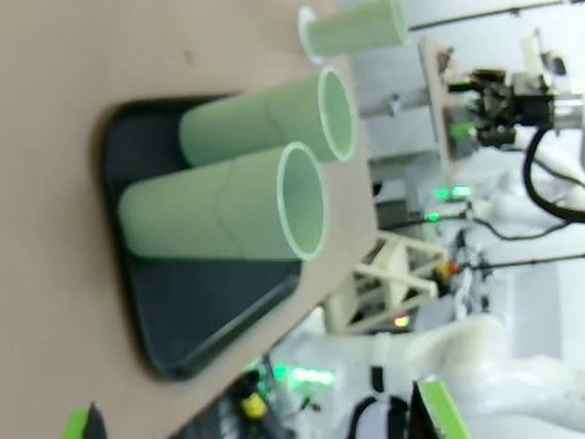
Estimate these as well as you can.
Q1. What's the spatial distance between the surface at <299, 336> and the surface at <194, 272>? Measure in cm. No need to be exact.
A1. About 58 centimeters

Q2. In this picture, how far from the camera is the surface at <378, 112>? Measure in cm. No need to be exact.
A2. About 267 centimeters

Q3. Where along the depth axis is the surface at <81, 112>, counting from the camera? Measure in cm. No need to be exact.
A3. About 43 centimeters

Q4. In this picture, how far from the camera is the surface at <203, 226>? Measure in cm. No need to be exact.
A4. About 42 centimeters

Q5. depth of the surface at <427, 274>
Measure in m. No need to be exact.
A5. About 2.38 meters

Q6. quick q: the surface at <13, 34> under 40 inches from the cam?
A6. Yes

